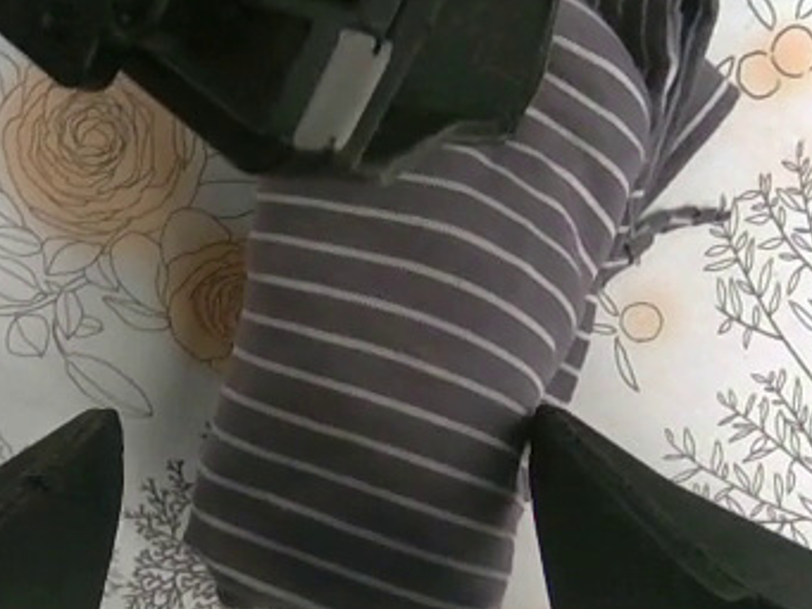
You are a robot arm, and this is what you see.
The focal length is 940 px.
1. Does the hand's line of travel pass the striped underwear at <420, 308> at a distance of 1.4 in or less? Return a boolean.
True
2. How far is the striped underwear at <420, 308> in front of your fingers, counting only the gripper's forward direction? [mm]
The striped underwear at <420, 308> is 9 mm ahead.
